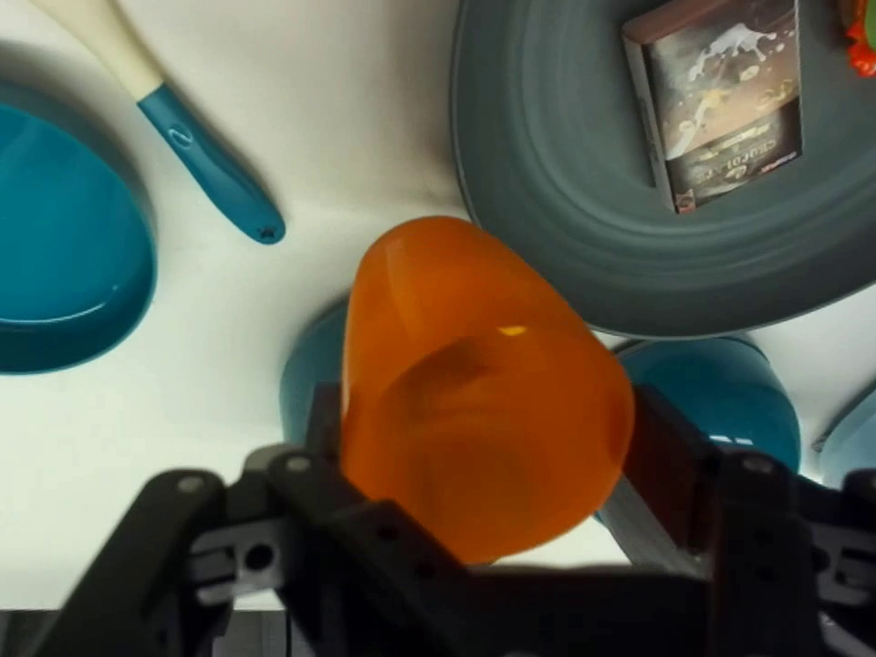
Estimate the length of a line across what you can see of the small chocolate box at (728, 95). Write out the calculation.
Real span ≈ 5.3 cm
Opposite edges: (644, 114), (800, 80)
Span in the image = √((800 − 644)² + (114 − 80)²) = 160 px
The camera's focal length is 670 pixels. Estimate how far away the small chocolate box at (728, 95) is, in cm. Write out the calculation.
Distance = focal length × real span ÷ span in the image = 670 × 5.3 ÷ 160 = 22.2 cm
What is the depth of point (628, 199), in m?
0.274
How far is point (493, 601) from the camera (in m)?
0.079
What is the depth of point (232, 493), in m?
0.119
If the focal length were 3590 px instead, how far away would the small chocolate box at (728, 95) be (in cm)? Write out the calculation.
Distance = focal length × real span ÷ span in the image = 3590 × 5.3 ÷ 160 = 118.9 cm
